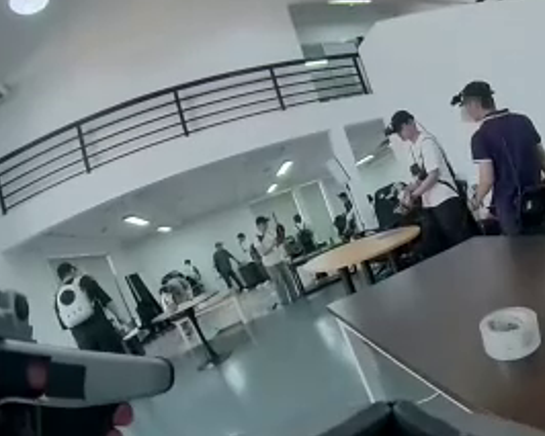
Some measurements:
camera-nearest of point column 289, row 322 and point column 521, row 27	Point column 521, row 27.
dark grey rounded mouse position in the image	Not in the image.
tape pixel	column 511, row 334
point column 302, row 371 distance to camera	263 centimeters.
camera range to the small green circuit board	No small green circuit board in this image.
